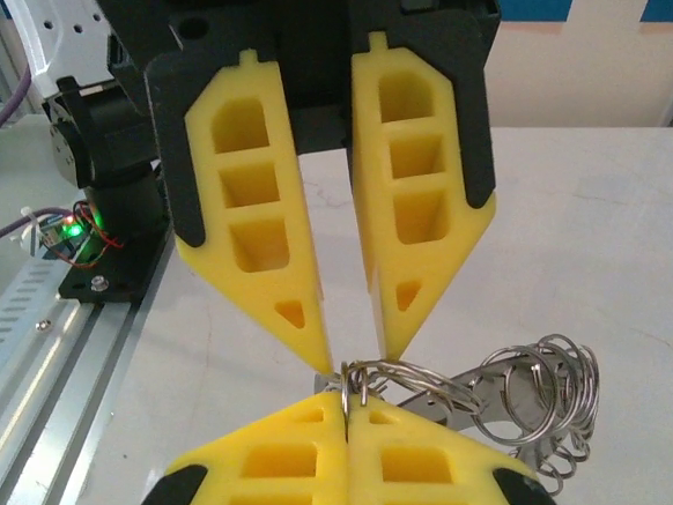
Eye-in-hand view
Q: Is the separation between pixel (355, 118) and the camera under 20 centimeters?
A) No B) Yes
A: B
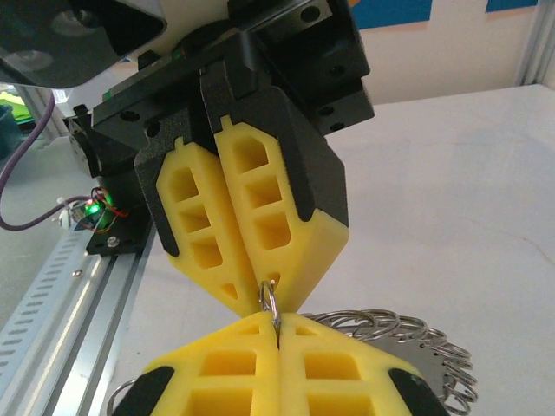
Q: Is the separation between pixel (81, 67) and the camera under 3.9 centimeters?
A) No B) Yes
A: A
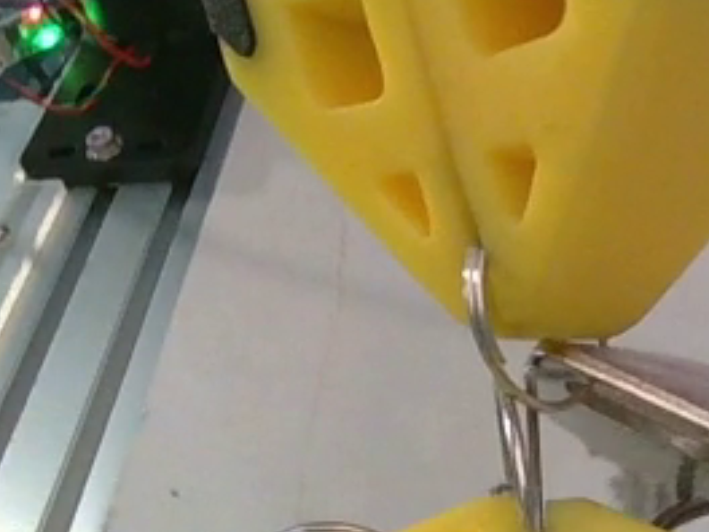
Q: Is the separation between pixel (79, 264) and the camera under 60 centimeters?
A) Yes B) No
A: A
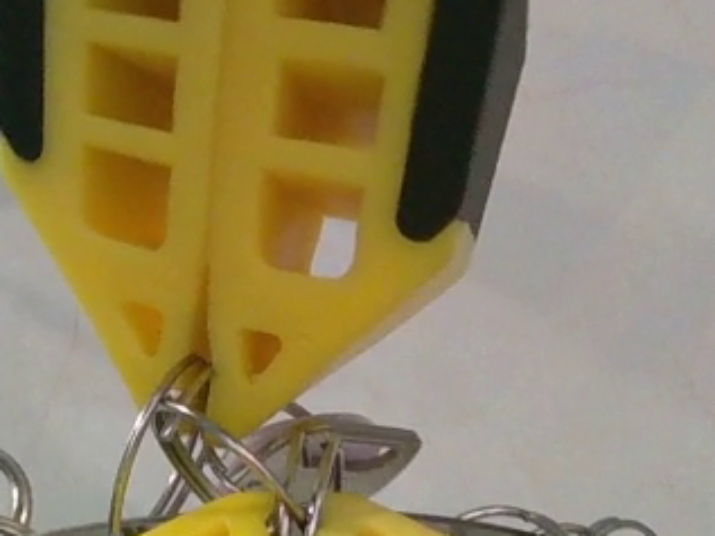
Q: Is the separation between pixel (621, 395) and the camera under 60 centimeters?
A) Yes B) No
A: A
